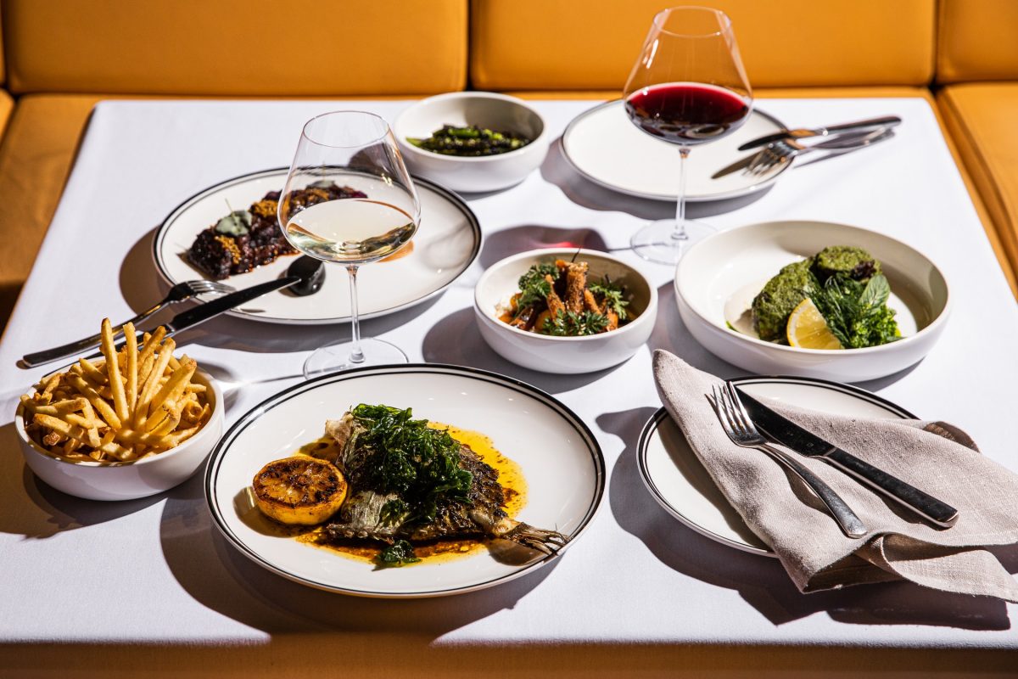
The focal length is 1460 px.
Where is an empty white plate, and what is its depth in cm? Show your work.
Location: (694, 479)
Edges: (656, 499), (864, 389)
Apparent size = sqrt((864 - 656)^2 + (499 - 389)^2) = 235 px
Physical size ≈ 16.7 cm
Depth = focal length * physical size / apparent size = 1460 * 16.7 / 235 = 103.8 cm
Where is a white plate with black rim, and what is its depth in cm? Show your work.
Location: (431, 397)
Edges: (204, 485), (601, 458)
Apparent size = sqrt((601 - 204)^2 + (485 - 458)^2) = 398 px
Physical size ≈ 28.5 cm
Depth = focal length * physical size / apparent size = 1460 * 28.5 / 398 = 104.5 cm
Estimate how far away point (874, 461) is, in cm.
101.5
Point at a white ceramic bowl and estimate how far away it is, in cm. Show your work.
Location: (785, 244)
Edges: (675, 286), (948, 312)
Apparent size = sqrt((948 - 675)^2 + (312 - 286)^2) = 274 px
Physical size ≈ 23.0 cm
Depth = focal length * physical size / apparent size = 1460 * 23.0 / 274 = 122.6 cm
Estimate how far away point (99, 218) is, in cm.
136.5
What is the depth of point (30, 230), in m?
1.59
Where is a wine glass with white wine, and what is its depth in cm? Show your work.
Location: (348, 215)
Edges: (346, 111), (352, 366)
Apparent size = sqrt((352 - 346)^2 + (366 - 111)^2) = 255 px
Physical size ≈ 19.0 cm
Depth = focal length * physical size / apparent size = 1460 * 19.0 / 255 = 108.8 cm
